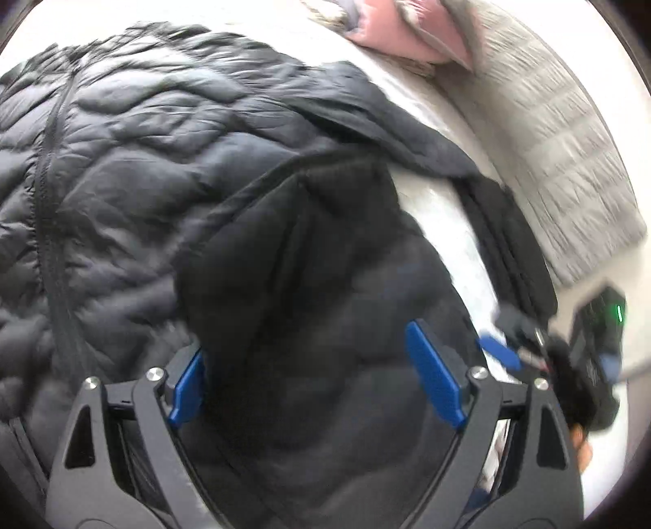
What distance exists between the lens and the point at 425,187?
343 mm

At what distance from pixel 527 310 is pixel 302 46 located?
63.6 cm

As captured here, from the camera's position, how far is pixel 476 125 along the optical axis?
74.3 centimetres

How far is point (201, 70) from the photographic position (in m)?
0.177

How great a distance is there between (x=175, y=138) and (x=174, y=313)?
0.113m

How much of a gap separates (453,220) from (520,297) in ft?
0.587

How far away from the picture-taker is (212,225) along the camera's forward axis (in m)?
0.124

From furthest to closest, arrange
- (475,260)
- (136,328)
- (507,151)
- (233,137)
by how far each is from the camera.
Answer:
(507,151) > (475,260) > (233,137) > (136,328)

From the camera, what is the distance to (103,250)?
0.307 feet

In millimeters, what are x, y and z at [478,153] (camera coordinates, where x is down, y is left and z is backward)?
(-371, -576, -689)

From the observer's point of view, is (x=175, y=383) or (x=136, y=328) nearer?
(x=175, y=383)

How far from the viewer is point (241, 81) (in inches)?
7.57

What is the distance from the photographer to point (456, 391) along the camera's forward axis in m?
0.060

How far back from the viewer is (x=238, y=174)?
14.7 centimetres

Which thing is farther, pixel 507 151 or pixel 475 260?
pixel 507 151

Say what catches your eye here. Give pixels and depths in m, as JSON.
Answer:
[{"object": "black quilted puffer jacket", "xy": [134, 162], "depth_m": 0.114}]

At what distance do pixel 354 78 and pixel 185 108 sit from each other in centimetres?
23.1

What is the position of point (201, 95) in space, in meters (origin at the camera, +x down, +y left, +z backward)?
(-0.139, 0.097, -0.164)
